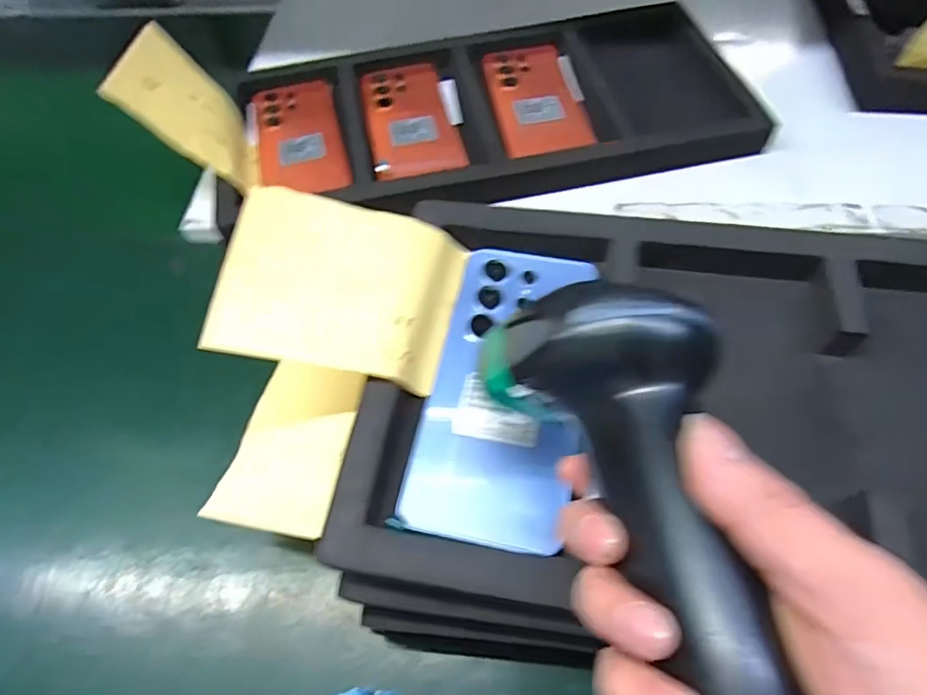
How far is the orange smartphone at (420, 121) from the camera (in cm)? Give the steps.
Opposite edges: (402, 65), (422, 175)
Real span across the line of sight ≈ 10.6 cm
Span in the image = √((422 - 402)² + (175 - 65)²) = 112 px
Focal length ≈ 550 px
Distance = focal length × real span / span in the image = 550 × 10.6 / 112 = 52.1 cm
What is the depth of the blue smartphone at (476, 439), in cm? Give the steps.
Opposite edges: (531, 254), (476, 545)
Real span across the line of sight ≈ 15.7 cm
Span in the image = √((531 - 476)² + (545 - 254)²) = 296 px
Distance = focal length × real span / span in the image = 550 × 15.7 / 296 = 29.2 cm
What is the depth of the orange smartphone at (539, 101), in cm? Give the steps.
Opposite edges: (520, 48), (552, 152)
Real span across the line of sight ≈ 10.6 cm
Span in the image = √((552 - 520)² + (152 - 48)²) = 109 px
Distance = focal length × real span / span in the image = 550 × 10.6 / 109 = 53.5 cm
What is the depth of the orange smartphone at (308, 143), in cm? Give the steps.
Opposite edges: (291, 84), (313, 193)
Real span across the line of sight ≈ 10.4 cm
Span in the image = √((313 - 291)² + (193 - 84)²) = 111 px
Distance = focal length × real span / span in the image = 550 × 10.4 / 111 = 51.5 cm
